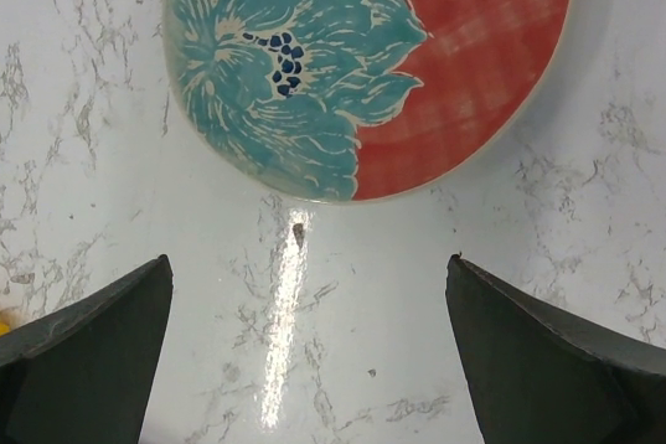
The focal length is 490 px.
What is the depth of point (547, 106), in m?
0.258
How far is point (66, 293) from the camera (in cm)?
36.9
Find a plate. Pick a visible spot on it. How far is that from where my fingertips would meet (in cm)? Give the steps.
Where the fingertips would meet: pixel (307, 272), depth ≈ 14.9 cm
Plate: pixel (354, 47), depth ≈ 25.9 cm
Forward = object depth − fingertip depth = 25.9 − 14.9 = 11.0 cm
Right of the fingertips ≈ 2.3 cm
Down from the fingertips ≈ -10.4 cm
Distance = √(forward² + right² + down²) = √(11.0² + 2.3² + (-10.4)²) = 15.3 cm
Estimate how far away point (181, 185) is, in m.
0.333
